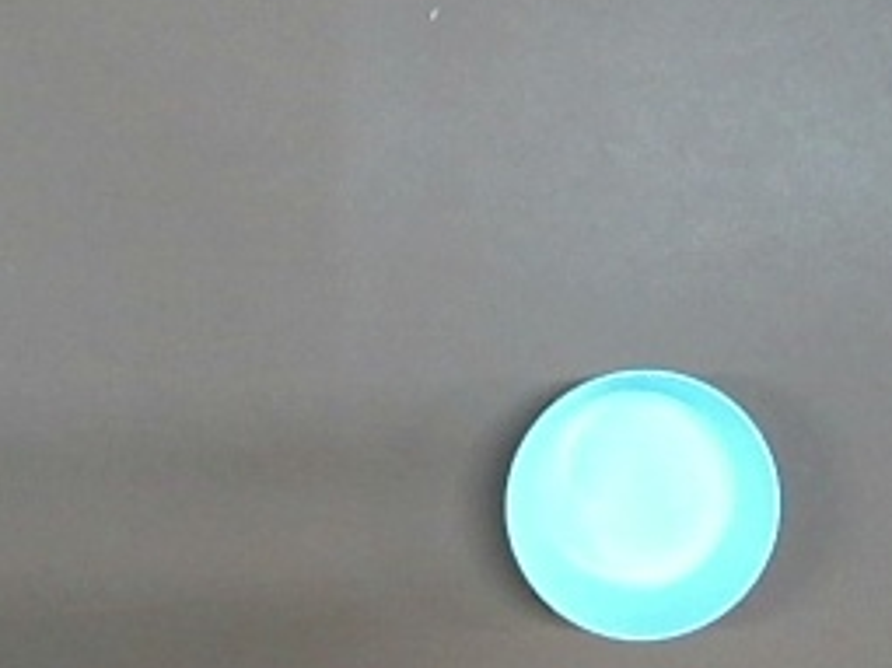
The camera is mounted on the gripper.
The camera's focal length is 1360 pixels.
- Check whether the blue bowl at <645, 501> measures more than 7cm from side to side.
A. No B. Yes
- B.
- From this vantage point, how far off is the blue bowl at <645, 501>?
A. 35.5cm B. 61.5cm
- B.
